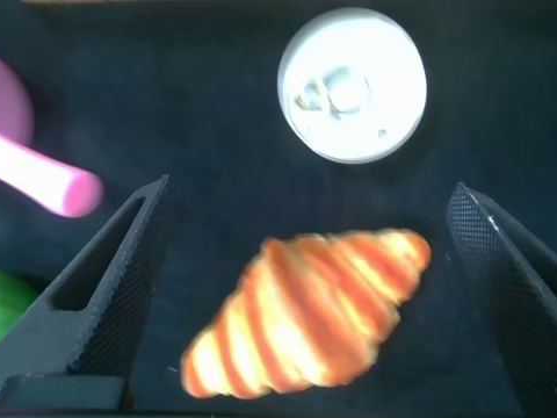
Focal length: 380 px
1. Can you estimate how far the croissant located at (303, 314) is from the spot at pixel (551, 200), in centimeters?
14.9
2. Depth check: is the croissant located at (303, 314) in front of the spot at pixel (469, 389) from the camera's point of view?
Yes.
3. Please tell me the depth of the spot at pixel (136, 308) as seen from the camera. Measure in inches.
3.9
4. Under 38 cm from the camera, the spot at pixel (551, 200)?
Yes.
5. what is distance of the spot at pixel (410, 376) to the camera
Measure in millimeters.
216
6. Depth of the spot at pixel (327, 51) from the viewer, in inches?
6.9
